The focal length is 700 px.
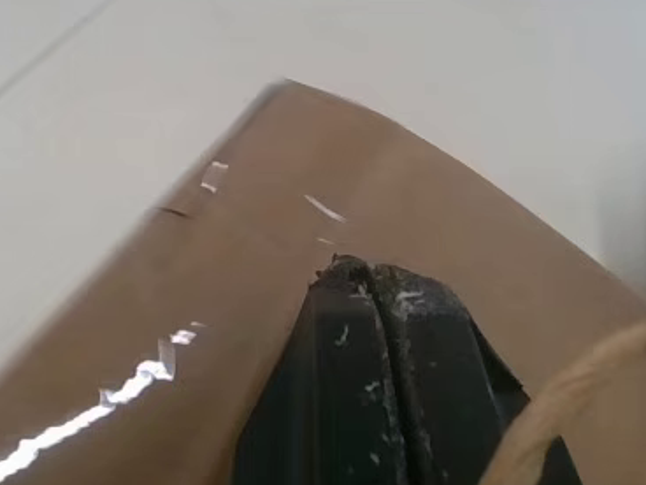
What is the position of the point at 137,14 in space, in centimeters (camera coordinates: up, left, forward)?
(13.1, 10.7, 39.8)

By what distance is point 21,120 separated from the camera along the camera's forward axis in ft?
1.043

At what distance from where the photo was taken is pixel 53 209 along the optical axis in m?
0.276

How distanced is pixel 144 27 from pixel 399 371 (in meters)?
0.363

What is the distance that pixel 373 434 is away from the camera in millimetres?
62

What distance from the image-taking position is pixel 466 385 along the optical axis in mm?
66

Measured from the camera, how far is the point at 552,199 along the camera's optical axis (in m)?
0.304

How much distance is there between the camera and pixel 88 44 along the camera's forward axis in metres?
0.371

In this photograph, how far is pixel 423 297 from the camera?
2.98 inches

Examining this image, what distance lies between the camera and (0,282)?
0.247 m

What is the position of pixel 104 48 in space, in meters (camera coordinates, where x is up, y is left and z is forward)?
(0.104, 0.117, 0.369)

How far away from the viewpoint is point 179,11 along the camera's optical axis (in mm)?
405

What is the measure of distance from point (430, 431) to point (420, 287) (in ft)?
0.064

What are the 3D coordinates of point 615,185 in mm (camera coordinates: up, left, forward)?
(26, -134, 320)

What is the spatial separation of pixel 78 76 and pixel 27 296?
0.487 ft
